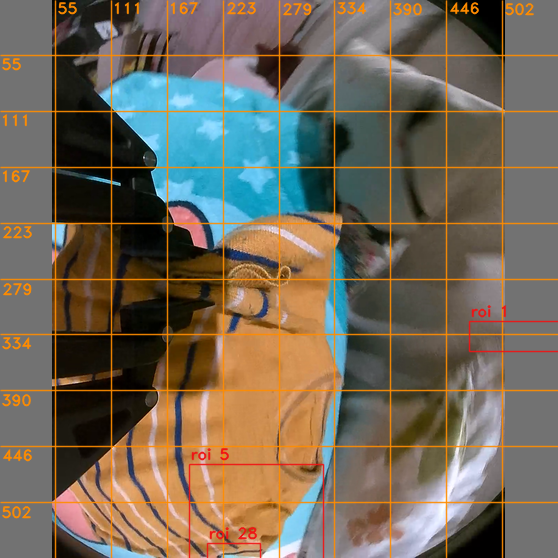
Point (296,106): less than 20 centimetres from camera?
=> Nope.
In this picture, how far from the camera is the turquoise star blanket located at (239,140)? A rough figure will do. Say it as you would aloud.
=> Twenty-eight centimetres.
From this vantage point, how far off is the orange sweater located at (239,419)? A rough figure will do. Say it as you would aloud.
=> Sixteen centimetres.
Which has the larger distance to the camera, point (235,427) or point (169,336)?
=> Point (235,427).
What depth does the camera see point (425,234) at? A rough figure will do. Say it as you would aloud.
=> Nineteen centimetres.
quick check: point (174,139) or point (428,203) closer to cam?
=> Point (428,203).
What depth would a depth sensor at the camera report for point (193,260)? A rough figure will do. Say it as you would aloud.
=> Ten centimetres.
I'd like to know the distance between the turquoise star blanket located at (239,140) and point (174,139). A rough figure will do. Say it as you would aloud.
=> Ten centimetres.
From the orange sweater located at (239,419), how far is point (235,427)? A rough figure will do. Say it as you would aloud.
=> One centimetre.
